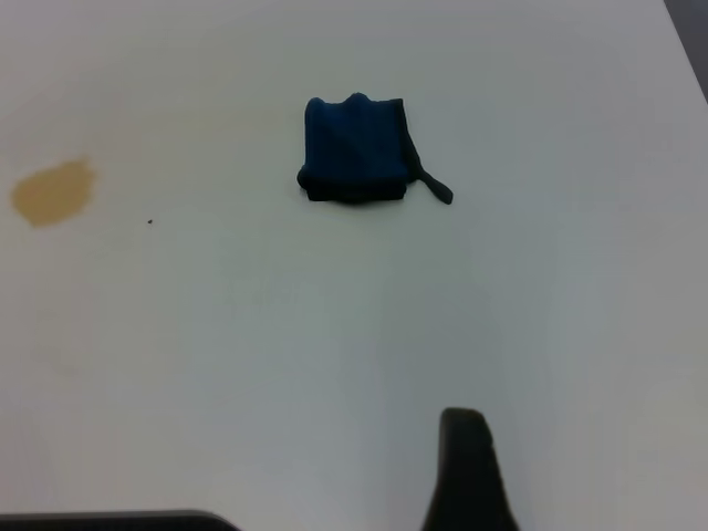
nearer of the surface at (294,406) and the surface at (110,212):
The surface at (294,406)
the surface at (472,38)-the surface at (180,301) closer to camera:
The surface at (180,301)
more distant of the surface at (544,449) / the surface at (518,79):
The surface at (518,79)
